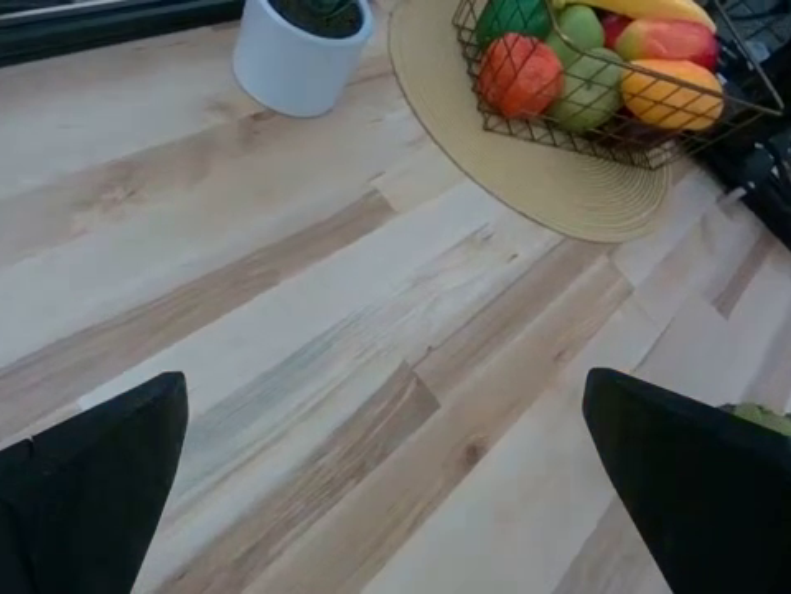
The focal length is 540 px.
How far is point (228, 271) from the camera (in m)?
0.351
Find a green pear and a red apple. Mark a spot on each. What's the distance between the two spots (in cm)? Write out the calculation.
Green pear: pixel (587, 104), depth ~ 52.9 cm
Red apple: pixel (653, 40), depth ~ 50.5 cm
Gap in the image plane ~ 7.5 cm
Depth gap = 52.9 - 50.5 = 2.4 cm
Total distance = sqrt(gap in the image plane**2 + depth gap**2) = sqrt(7.5**2 + 2.4**2) = 7.9 cm
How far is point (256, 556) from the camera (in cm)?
28.1
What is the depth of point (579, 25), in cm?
49.6
